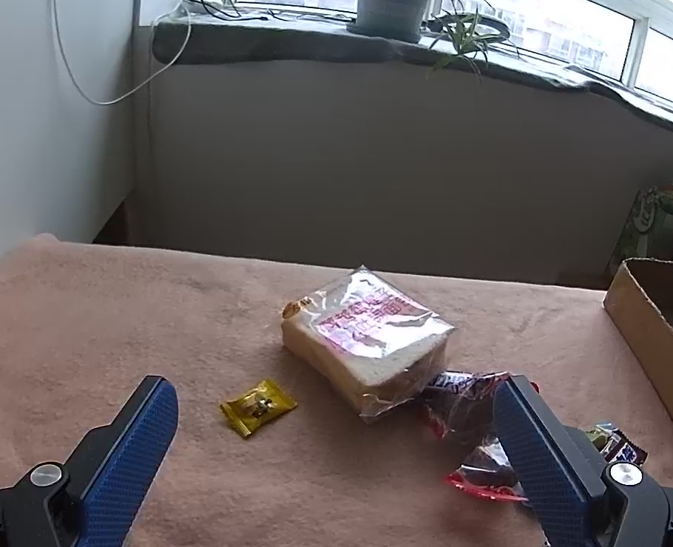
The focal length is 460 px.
In the depth comparison of pixel column 343, row 481 and pixel column 660, row 361, the closer one is pixel column 343, row 481.
Along the camera's viewing axis, pixel column 559, row 259 is 99.6 cm out.
From the viewpoint of this photo, pixel column 317, row 202 is 87.2 cm away.
Pixel column 236, row 471 lies at roughly 25.5 cm from the camera.
Measured from the camera, pixel column 450, row 355 is 37.2 cm away.
